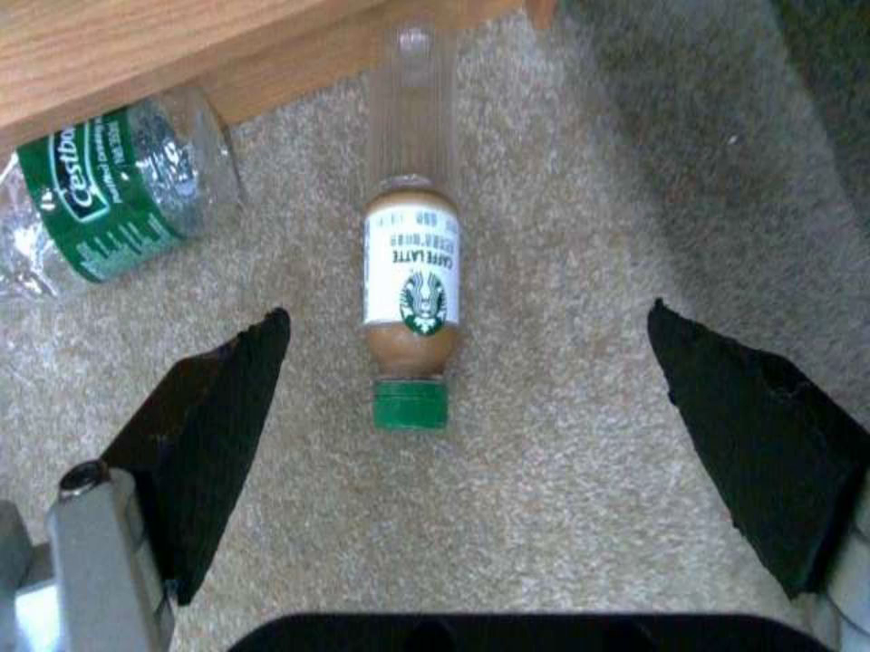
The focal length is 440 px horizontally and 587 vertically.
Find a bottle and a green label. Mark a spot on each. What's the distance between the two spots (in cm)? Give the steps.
Bottle: pixel (104, 193), depth: about 21.8 cm
Green label: pixel (104, 220), depth: about 22.3 cm
Offset in the image plane: about 1.0 cm
Depth offset = 22.3 - 21.8 = 0.5 cm
Total distance = sqrt(offset in the image plane^2 + depth offset^2) = sqrt(1.0^2 + 0.5^2) = 1.1 cm
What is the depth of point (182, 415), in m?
0.083
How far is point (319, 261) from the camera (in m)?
0.275
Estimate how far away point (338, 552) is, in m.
0.253
